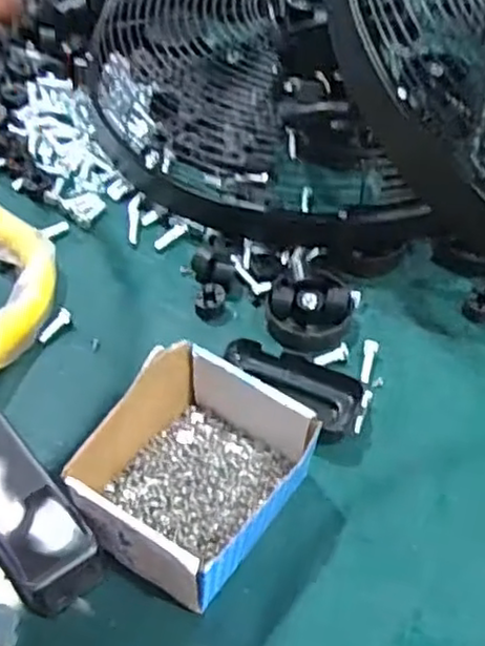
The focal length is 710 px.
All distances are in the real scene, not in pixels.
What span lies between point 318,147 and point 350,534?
1.267 ft

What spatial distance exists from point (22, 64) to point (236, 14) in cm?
22.6

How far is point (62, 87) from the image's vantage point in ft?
2.472

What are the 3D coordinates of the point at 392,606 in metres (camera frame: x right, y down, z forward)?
(0.097, 0.183, 0.437)

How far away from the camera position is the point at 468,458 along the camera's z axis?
1.673 ft

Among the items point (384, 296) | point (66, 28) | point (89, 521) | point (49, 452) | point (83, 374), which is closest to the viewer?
point (89, 521)

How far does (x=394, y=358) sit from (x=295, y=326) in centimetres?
8.1

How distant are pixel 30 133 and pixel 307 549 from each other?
0.475 meters

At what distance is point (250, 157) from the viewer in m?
0.696

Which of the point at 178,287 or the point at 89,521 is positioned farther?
the point at 178,287

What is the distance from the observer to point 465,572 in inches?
17.76

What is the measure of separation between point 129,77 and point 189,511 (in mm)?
474

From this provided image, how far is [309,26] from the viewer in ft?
2.114

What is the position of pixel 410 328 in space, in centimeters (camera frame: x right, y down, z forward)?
(13.3, 0.9, 58.8)

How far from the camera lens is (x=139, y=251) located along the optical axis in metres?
0.633

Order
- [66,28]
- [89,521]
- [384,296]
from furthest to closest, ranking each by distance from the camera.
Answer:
1. [66,28]
2. [384,296]
3. [89,521]

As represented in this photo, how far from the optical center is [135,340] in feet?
1.859

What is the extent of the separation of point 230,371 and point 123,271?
0.185m

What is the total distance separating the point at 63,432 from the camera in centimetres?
51.4

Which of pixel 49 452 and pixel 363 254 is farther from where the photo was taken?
pixel 363 254

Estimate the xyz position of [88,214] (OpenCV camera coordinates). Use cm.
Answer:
(-13.8, -9.0, 65.4)

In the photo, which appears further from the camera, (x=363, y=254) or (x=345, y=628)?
(x=363, y=254)

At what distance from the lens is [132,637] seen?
1.362ft
